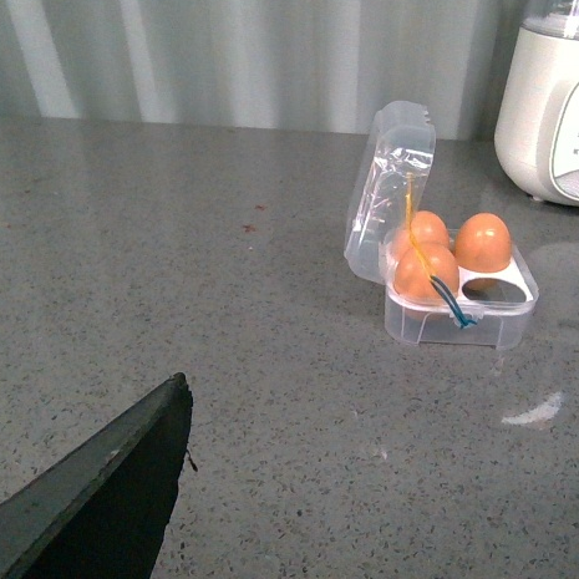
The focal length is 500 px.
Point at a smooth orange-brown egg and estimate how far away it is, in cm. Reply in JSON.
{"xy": [483, 249], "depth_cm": 34.8}
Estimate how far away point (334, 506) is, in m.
0.230
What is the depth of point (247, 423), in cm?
26.8
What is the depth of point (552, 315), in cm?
37.0
